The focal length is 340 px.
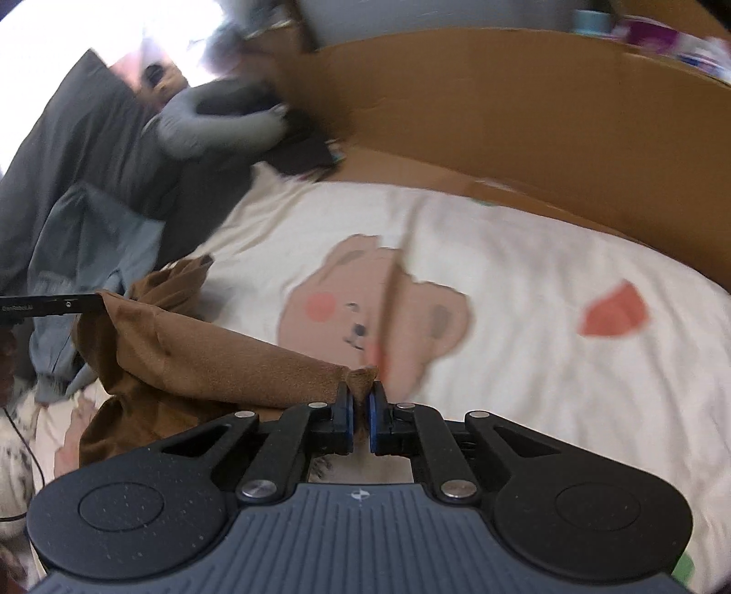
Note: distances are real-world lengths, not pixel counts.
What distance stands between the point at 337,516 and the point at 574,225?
14.71 inches

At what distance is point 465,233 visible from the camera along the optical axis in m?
0.35

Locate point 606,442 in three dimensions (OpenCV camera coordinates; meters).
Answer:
(0.175, 0.095, 0.189)

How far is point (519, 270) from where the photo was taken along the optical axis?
0.990 feet

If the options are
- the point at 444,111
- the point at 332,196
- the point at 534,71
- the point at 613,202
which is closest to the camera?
the point at 534,71

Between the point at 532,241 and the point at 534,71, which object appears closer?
the point at 534,71

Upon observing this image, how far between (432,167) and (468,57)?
8.04 inches

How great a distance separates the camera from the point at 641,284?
0.24m

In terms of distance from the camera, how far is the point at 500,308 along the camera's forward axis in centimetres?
28.6

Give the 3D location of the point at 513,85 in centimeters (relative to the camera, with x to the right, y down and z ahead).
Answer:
(14.8, -22.7, 26.3)

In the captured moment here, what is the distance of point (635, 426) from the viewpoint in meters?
0.18

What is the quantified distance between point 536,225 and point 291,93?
1.762 ft

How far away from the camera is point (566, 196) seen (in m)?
0.33

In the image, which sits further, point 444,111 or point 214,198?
point 214,198

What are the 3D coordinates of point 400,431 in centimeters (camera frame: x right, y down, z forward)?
(1.0, 3.4, 9.3)

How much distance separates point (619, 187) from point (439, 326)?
0.790ft

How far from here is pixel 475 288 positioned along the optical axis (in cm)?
30.7

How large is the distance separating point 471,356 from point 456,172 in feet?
0.97

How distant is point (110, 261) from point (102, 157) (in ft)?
0.74

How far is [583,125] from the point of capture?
235 mm

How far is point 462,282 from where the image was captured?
12.38 inches

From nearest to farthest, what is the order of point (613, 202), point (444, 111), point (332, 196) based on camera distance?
point (613, 202) < point (444, 111) < point (332, 196)
